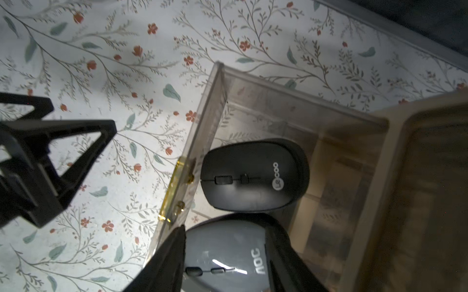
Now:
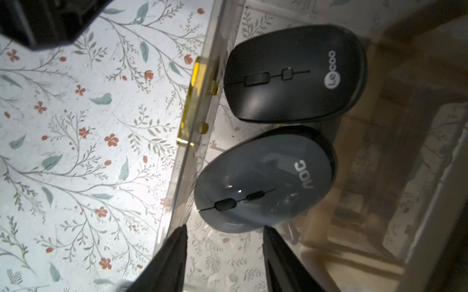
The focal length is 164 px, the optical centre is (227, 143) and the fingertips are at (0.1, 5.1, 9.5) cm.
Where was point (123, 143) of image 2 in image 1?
[117, 228]
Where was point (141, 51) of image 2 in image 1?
[130, 149]
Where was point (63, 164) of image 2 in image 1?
[66, 253]
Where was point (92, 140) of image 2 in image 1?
[91, 228]
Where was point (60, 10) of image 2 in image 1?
[57, 195]
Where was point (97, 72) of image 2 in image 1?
[96, 171]
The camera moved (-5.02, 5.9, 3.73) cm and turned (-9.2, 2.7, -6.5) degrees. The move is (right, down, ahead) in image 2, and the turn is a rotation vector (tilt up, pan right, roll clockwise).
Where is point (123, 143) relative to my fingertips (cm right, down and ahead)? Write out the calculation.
Match in image 1: (117, 228)
Lens distortion: small, but non-square pixels can throw off triangulation
Depth ~ 21.5 cm
Right of the camera = (x - centre x) * depth / focal length = (123 - 227) * 21.5 / 164 = -13.6 cm
Down from the camera = (y - centre y) * depth / focal length = (143 - 143) * 21.5 / 164 = 0.0 cm
Offset = (right, down, depth) - fingertips = (-13.6, 0.0, 21.5) - (0.1, 5.1, 9.5) = (-13.7, -5.1, 12.0) cm
Would closing now pinch that exact spot? no
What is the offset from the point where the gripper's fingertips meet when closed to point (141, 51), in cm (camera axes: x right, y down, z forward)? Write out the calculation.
Match in image 1: (130, 149)
Lens distortion: small, but non-square pixels can throw off triangulation
Depth ~ 20.3 cm
Right of the camera ~ -10.6 cm
Down from the camera ~ -10.6 cm
Offset = (right, down, depth) - fingertips = (-10.6, -10.6, 20.3) - (0.1, 5.1, 9.5) = (-10.7, -15.7, 10.8) cm
Would closing now pinch that exact spot? no
